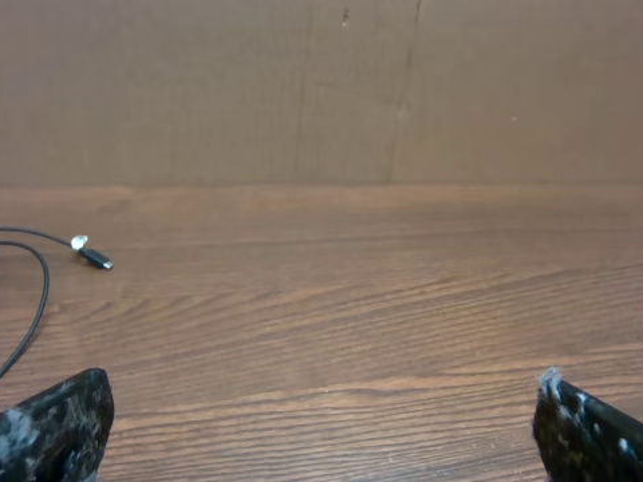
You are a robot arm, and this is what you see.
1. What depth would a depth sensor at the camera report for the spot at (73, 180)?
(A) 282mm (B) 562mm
(B) 562mm
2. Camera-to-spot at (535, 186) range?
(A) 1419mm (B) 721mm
(B) 721mm
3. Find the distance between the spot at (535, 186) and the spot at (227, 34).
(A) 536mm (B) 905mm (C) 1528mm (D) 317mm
(A) 536mm
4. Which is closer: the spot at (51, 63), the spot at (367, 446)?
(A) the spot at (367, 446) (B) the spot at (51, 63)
(A) the spot at (367, 446)
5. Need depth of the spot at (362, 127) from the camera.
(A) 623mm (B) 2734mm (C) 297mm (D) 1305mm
(A) 623mm
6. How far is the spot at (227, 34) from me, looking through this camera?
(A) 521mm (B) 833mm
(A) 521mm
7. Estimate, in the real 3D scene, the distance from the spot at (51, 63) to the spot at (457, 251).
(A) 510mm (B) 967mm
(A) 510mm
